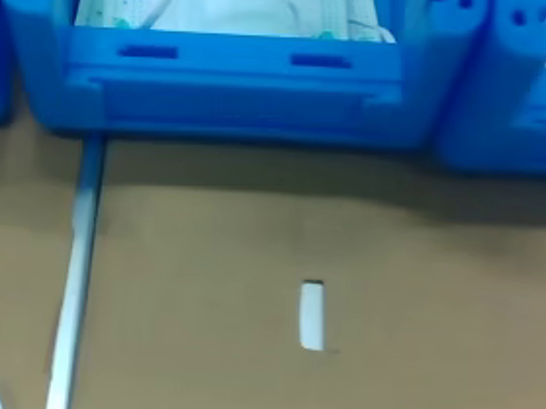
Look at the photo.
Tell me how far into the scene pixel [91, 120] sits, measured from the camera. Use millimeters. About 440 mm
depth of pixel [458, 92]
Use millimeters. About 412 mm
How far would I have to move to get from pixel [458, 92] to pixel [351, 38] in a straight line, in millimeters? About 76 mm
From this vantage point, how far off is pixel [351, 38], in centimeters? About 47.5 cm
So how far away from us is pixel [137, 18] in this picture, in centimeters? About 45.9 cm
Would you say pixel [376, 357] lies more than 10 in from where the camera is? Yes
